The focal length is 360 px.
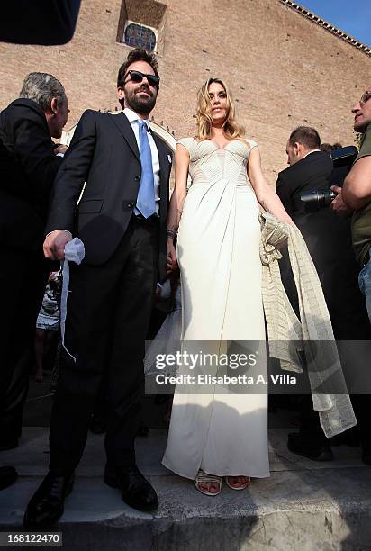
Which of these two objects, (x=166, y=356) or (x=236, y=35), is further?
(x=236, y=35)

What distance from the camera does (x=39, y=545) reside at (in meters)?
1.37

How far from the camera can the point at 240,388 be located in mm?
1907

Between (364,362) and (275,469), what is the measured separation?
871mm

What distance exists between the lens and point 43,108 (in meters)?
2.27

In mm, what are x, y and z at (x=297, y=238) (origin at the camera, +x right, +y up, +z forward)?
(672, 224, 2137)

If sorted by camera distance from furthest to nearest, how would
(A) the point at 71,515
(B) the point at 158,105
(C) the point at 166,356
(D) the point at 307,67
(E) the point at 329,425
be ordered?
(D) the point at 307,67, (B) the point at 158,105, (C) the point at 166,356, (E) the point at 329,425, (A) the point at 71,515

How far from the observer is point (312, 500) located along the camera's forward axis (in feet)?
5.53

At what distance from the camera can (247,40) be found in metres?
15.7

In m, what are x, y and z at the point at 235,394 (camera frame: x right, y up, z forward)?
(0.27, -0.63, 1.89)

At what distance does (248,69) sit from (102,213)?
54.6 ft

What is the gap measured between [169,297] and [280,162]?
15.1 meters

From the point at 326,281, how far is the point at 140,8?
16.2 meters

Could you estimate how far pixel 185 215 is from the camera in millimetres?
2102

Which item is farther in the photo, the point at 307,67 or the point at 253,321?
the point at 307,67

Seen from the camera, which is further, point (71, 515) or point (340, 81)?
point (340, 81)

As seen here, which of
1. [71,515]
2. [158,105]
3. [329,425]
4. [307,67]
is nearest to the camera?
[71,515]

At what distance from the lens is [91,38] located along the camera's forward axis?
13.0 meters

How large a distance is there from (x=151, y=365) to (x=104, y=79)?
512 inches

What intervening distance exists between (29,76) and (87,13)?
13.8 m

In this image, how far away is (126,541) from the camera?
1.47 metres

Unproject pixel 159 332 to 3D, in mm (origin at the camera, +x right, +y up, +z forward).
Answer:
(-215, -479, 2984)

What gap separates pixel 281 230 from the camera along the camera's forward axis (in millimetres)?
2068
